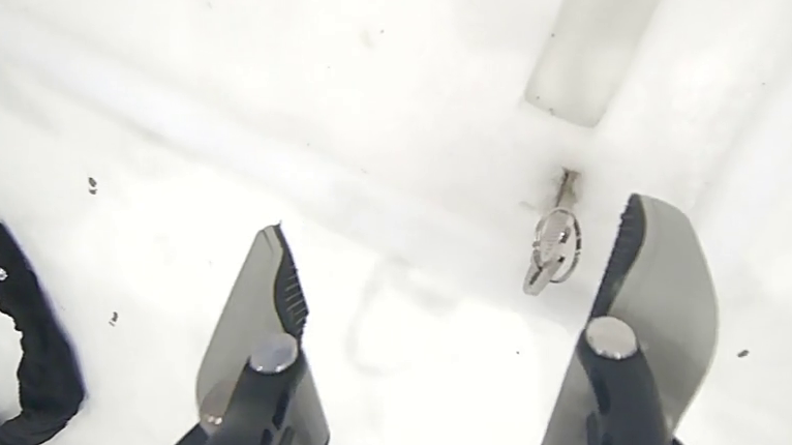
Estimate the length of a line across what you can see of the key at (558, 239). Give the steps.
True size ≈ 3.5 cm
Edge pixels: (548, 285), (573, 171)
Apparent size = √((573 - 548)² + (285 - 171)²) = 117 px
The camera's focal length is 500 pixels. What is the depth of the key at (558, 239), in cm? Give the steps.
Depth = focal length · true size / apparent size = 500 · 3.5 / 117 = 15.0 cm
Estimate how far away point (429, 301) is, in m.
0.212
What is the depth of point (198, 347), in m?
0.269
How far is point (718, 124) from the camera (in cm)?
12.5
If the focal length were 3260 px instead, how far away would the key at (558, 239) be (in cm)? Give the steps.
Depth = focal length · true size / apparent size = 3260 · 3.5 / 117 = 97.5 cm
